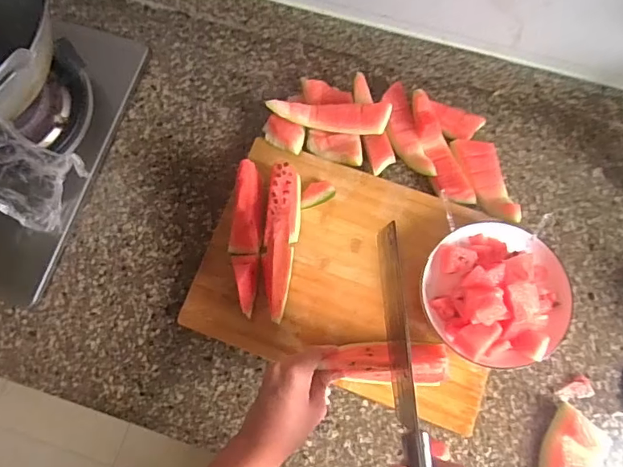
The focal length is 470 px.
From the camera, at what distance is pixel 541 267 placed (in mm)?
591

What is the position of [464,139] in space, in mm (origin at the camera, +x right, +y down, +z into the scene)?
(203, -125, 662)

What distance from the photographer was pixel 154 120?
665 mm

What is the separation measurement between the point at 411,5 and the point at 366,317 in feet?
1.313

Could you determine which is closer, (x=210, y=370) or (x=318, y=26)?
(x=210, y=370)

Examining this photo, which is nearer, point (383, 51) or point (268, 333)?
point (268, 333)

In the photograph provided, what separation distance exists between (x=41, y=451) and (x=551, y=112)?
1.476 meters

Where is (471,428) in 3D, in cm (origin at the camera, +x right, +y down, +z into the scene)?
(18.9, 23.3, 56.0)

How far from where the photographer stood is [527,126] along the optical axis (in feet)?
2.285

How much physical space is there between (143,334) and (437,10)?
0.557 metres

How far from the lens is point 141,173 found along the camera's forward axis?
642mm

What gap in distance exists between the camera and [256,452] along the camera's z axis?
421 millimetres

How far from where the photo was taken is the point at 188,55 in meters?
0.699

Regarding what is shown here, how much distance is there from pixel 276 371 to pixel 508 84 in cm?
51.4

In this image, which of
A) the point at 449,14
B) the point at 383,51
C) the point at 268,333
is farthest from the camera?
the point at 383,51

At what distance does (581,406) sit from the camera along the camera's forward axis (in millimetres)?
588

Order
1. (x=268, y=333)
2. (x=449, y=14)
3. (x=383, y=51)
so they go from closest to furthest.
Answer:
1. (x=268, y=333)
2. (x=449, y=14)
3. (x=383, y=51)

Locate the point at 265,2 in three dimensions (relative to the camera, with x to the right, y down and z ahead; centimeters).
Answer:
(-6.7, -32.1, 67.3)

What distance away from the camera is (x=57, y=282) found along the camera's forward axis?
0.588m

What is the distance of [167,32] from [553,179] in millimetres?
590

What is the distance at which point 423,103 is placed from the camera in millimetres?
643

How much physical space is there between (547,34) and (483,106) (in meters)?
0.118

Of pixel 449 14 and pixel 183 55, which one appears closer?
pixel 449 14
